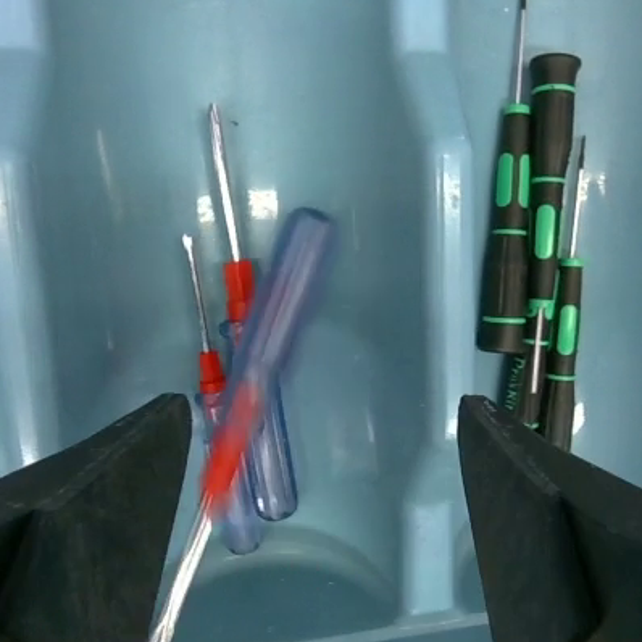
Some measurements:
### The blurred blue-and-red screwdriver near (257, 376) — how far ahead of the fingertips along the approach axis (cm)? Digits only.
5.4

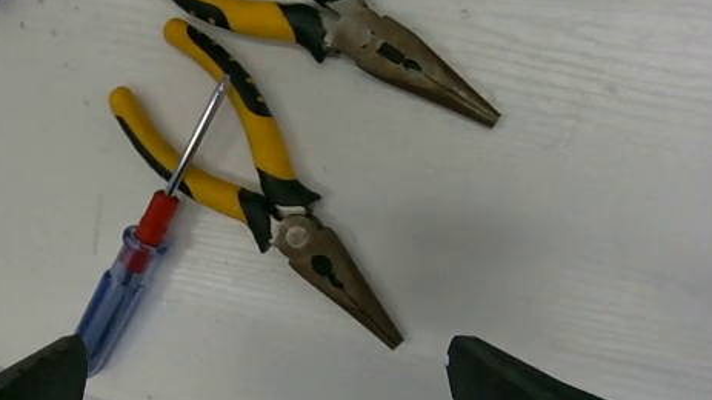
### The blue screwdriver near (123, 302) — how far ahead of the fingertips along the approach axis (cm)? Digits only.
8.5

